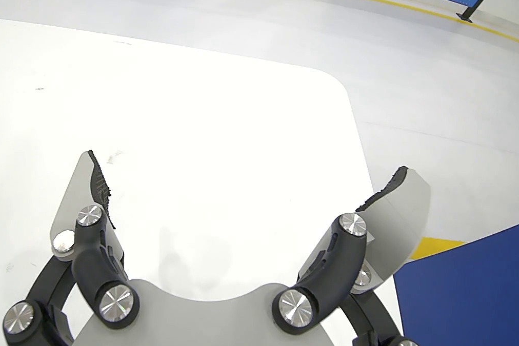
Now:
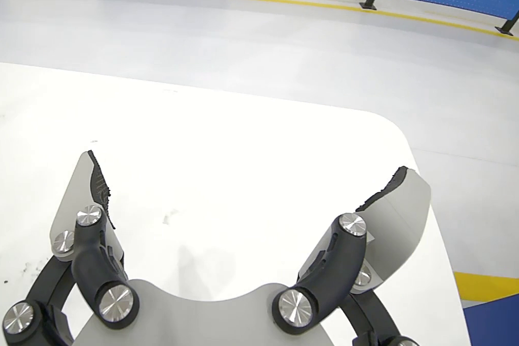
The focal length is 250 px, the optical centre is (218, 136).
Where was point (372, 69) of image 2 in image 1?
[338, 47]
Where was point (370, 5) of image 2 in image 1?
out of view
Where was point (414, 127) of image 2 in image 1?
[373, 103]
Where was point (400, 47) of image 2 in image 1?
[366, 28]
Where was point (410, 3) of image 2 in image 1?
out of view
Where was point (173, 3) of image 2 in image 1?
out of view
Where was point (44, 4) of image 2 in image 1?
out of view
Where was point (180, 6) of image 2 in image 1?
out of view
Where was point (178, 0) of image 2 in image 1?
out of view
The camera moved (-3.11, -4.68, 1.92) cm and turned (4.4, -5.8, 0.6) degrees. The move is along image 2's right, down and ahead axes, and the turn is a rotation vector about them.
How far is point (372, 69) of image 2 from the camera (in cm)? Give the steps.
Same point in image 1: (338, 47)
Lens distortion: too large to triangulate
Estimated depth ≈ 159.6 cm
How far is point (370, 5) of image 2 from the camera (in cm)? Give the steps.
Same point in image 1: out of view, so can't triangulate
Estimated depth ≈ 222.3 cm
